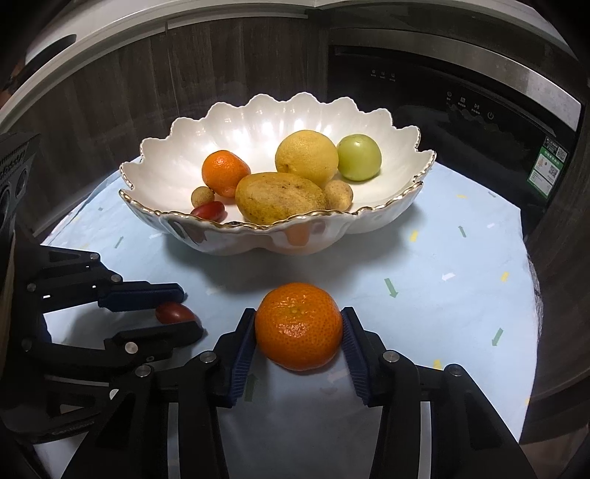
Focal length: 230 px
Moving the tangerine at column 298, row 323 over to the red cherry tomato at column 169, row 313 requires a horizontal shift in the frame to the left.
toward the tangerine, the camera-relative depth direction for the white scalloped bowl at column 162, row 182: closer
If the robot picked up the tangerine, it would carry it to the white scalloped bowl at column 162, row 182 by moving it to the left in the frame.
